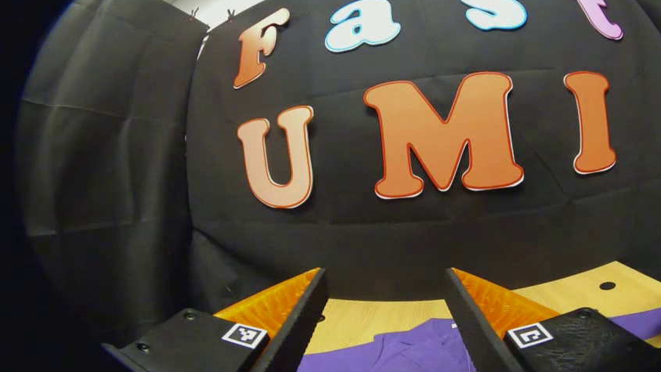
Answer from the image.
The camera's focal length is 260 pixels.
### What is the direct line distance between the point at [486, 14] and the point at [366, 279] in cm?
98.8 cm.

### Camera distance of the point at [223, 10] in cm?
92.9 cm.

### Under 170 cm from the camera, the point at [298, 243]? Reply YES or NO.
YES.

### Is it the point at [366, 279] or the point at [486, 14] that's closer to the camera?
The point at [486, 14].

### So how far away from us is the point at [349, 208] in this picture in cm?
70.0 cm.

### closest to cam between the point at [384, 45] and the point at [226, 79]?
The point at [384, 45].

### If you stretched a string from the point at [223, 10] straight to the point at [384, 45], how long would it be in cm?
101.9 cm.

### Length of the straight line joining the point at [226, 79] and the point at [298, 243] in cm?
77.7 cm.

